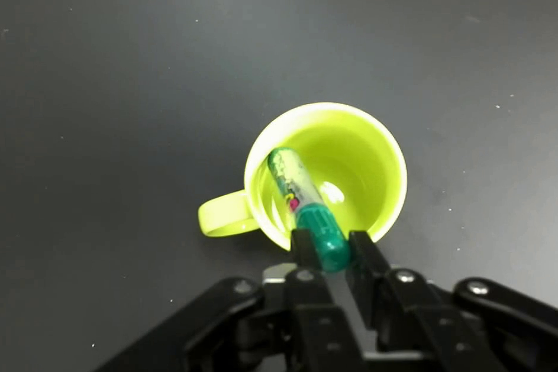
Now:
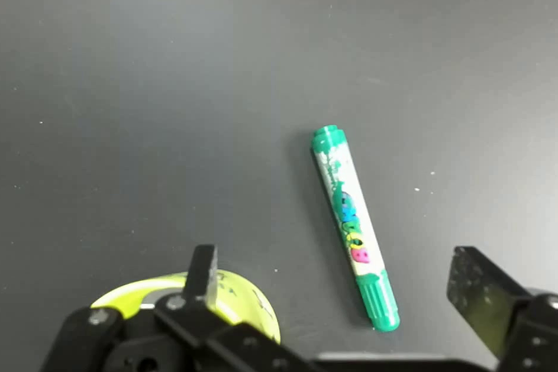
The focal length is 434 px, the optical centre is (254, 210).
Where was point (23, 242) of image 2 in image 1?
[171, 113]
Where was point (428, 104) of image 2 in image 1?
[514, 43]
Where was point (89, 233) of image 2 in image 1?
[227, 112]
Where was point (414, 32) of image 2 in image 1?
out of view
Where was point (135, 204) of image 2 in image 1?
[267, 94]
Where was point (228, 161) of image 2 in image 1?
[348, 68]
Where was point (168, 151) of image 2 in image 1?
[299, 55]
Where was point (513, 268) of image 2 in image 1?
out of view
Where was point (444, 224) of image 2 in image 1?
[517, 135]
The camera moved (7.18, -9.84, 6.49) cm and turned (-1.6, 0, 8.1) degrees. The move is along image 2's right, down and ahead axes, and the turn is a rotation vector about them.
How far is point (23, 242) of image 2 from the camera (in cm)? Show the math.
Same point in image 1: (171, 113)
Lens distortion: small
With the camera's turn undone = (171, 113) rotated by (1.6, 0, -8.1) degrees = (157, 113)
Disparity in x = 157 - 23 = 134 px
Pixels from centre = 157 - 254 = -97 px
Depth = (focal length * move right - pixels from centre * move ahead) / disparity = (434 * 7.18 - (-97) * 6.49) / 134 = (3116.12 - (-629.53)) / 134 = 3745.65 / 134 = 28.0 cm
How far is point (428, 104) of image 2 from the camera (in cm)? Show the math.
Same point in image 1: (514, 43)
Lens distortion: small
With the camera's turn undone = (514, 43) rotated by (1.6, 0, -8.1) degrees = (490, -7)
Disparity in y = -7 - 104 = -111 px
Pixels from centre = -7 - 210 = -217 px
Depth = (focal length * move down - pixels from centre * move ahead) / disparity = (434 * (-9.84) - (-217) * 6.49) / (-111) = (-4270.56 - (-1408.33)) / (-111) = -2862.23 / (-111) = 25.8 cm
